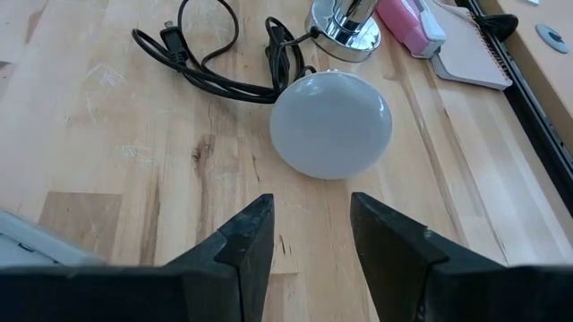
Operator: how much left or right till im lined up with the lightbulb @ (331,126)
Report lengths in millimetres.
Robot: 26 millimetres right.
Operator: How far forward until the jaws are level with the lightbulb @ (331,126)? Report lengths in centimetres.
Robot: About 12.8 centimetres.
